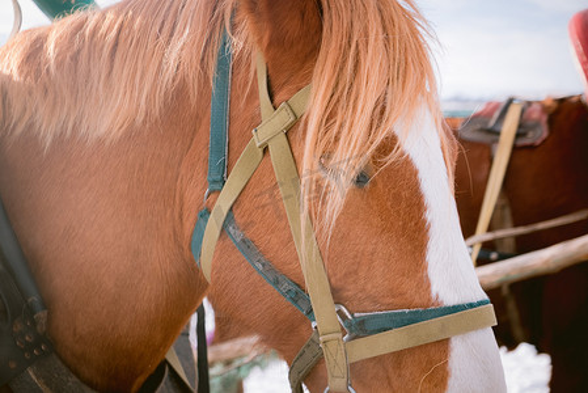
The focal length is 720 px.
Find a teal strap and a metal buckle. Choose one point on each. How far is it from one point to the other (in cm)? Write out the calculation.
Teal strap: pixel (220, 117), depth ≈ 90.1 cm
Metal buckle: pixel (342, 318), depth ≈ 85.6 cm
Gap in the image plane ≈ 28.5 cm
Depth gap = 90.1 − 85.6 = 4.5 cm
Distance = √(gap in the image plane² + depth gap²) = √(28.5² + 4.5²) = 28.9 cm
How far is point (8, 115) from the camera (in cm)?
97.3
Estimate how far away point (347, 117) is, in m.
0.84
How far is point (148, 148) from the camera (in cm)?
93.2
